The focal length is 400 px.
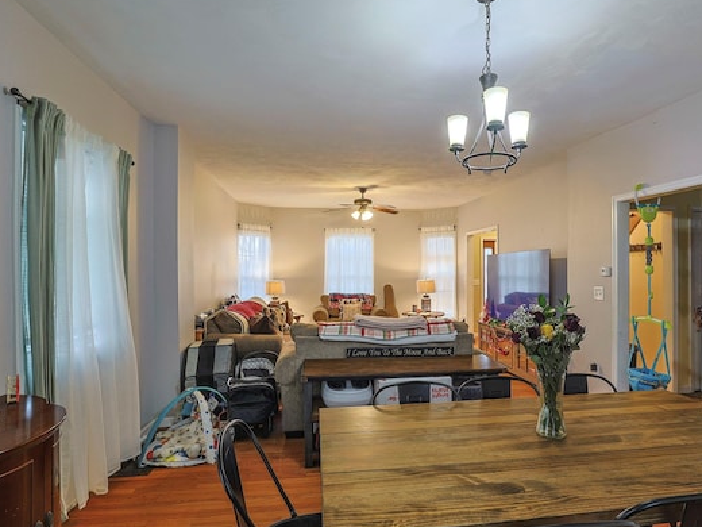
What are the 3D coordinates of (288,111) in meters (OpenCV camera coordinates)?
(-0.49, -1.19, 3.22)

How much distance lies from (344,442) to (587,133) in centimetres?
360

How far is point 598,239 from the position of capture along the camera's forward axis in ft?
12.3

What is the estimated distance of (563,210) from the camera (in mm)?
4633

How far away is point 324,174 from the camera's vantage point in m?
5.31

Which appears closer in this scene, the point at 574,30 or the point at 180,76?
the point at 574,30

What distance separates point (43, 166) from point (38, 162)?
33 millimetres

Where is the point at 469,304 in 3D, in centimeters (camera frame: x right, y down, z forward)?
(232, 81, 775)

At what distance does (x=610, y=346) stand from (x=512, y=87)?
2502mm

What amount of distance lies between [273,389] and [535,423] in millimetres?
2361

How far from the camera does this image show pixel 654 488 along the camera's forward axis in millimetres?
1159

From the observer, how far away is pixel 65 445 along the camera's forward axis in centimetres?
224

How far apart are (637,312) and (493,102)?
4.01 m

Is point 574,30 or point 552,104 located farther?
point 552,104

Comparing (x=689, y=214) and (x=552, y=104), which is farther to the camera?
(x=689, y=214)

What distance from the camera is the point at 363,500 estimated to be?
115 cm

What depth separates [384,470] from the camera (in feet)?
4.33

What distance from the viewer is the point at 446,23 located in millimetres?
2028

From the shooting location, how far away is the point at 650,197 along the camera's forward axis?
328cm

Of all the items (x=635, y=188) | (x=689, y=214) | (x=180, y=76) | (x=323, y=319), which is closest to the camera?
(x=180, y=76)

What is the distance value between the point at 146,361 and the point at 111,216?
4.52 ft

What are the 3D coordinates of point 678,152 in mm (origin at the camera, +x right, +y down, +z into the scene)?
(2485, -843, 2931)

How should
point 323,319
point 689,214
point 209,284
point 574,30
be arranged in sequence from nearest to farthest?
point 574,30
point 689,214
point 209,284
point 323,319
